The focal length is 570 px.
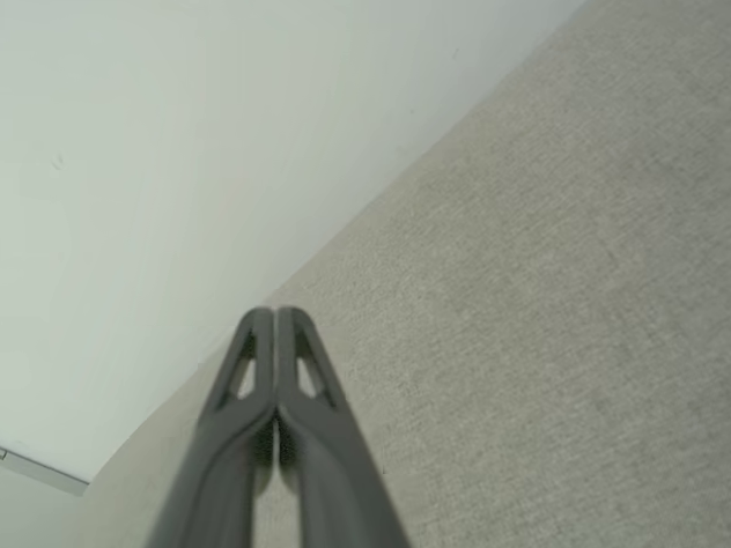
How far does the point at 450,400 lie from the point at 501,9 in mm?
449

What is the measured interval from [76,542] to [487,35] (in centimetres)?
71.4

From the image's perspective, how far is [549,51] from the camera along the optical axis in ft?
1.30

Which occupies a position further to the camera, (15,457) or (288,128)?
(15,457)

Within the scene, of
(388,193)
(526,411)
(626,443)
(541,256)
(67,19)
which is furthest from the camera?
(67,19)

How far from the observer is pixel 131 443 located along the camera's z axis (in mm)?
653

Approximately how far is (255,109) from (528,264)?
42.3 cm

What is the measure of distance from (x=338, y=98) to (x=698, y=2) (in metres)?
0.37

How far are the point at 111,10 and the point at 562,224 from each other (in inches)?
19.68

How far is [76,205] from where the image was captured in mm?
669

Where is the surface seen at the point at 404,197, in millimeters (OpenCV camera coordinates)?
(28, -58, 442)

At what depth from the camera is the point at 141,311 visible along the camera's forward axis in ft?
2.54

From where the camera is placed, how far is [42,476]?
1.03 m

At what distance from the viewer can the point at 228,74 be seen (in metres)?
0.59

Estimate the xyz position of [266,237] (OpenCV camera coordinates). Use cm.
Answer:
(-12.7, -4.7, 71.3)

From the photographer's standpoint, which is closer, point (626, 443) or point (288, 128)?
point (626, 443)

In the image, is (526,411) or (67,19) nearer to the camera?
(526,411)

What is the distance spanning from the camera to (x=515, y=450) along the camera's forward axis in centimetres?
23.3

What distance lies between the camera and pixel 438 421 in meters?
0.27

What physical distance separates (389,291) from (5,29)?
510 millimetres

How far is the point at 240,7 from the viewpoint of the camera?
0.56 metres

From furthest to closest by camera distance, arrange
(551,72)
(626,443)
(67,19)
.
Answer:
(67,19) > (551,72) > (626,443)

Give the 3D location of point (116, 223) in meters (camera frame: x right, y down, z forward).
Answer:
(-0.319, -0.066, 0.688)
